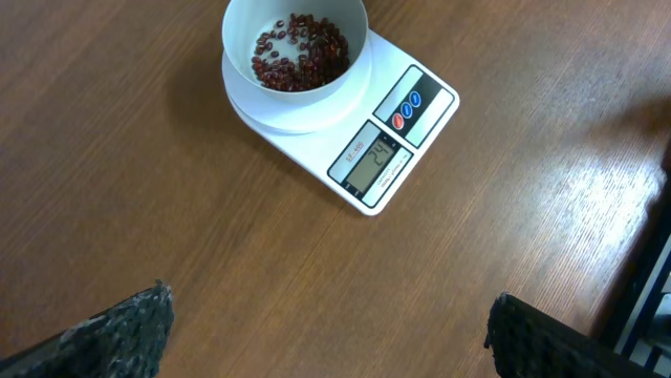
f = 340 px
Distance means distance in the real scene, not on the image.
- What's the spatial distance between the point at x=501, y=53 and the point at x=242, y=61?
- 10.6 inches.
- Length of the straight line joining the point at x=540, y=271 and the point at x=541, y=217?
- 2.0 inches.
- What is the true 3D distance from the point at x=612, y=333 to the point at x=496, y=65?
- 10.9 inches.
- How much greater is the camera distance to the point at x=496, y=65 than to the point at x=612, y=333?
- 2.4 inches.
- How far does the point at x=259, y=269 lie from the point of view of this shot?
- 12.8 inches.
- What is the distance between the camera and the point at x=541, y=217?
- 12.9 inches.
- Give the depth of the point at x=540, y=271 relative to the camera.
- 12.5 inches.
